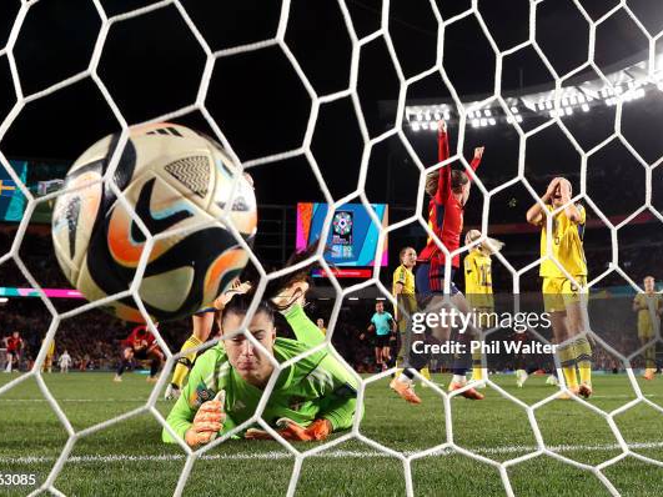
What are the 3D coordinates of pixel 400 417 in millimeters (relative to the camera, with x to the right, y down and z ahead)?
(304, 749, 2966)

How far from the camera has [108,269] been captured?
134cm

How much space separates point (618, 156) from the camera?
59.2 ft

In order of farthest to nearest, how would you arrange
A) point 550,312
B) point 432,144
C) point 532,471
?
1. point 432,144
2. point 550,312
3. point 532,471

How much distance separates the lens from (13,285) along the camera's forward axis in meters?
17.9

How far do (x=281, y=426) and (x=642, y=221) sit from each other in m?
16.7

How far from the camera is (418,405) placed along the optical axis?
3.61m

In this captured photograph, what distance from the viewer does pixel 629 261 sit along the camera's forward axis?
17.1 meters

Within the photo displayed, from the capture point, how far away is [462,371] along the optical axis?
3.75m

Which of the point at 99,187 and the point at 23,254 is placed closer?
the point at 99,187

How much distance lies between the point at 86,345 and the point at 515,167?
13.2 metres

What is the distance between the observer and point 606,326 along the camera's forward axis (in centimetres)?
1703

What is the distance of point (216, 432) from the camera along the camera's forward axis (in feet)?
5.99

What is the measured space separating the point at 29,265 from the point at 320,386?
17401 mm

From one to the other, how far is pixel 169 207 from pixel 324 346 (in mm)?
431

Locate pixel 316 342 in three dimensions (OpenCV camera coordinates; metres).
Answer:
(-0.05, 0.32, 2.31)

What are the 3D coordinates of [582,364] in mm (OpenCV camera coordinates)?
(1376, 633, 3678)

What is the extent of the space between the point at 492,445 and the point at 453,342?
1.85 metres

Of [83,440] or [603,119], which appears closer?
[83,440]

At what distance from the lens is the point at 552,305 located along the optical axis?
11.7ft

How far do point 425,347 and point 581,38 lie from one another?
12798mm

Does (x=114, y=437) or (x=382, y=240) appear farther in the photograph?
(x=114, y=437)

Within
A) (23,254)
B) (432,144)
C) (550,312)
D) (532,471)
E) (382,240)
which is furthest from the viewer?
(432,144)
